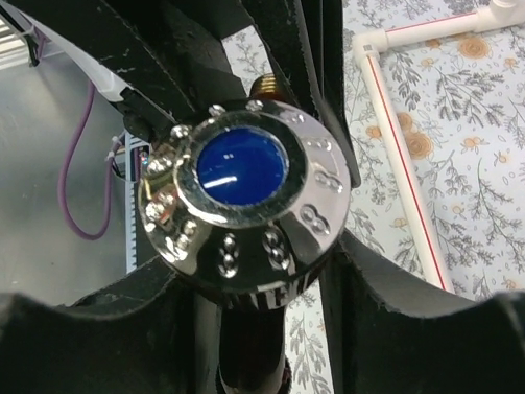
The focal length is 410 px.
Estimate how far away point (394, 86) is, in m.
0.566
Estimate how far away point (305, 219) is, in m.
0.080
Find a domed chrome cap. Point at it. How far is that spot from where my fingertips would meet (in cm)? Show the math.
Where the fingertips would meet: pixel (267, 221), depth: about 14.9 cm
Domed chrome cap: pixel (244, 192), depth: about 8.2 cm
Ahead = object depth - fingertip depth = 8.2 - 14.9 = -6.7 cm
Right of the fingertips: about -0.4 cm
Down from the fingertips: about -1.4 cm
Straight-line distance = sqrt(ahead^2 + right^2 + down^2) = sqrt((-6.7)^2 + (-0.4)^2 + (-1.4)^2) = 6.9 cm
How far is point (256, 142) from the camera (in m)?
0.088
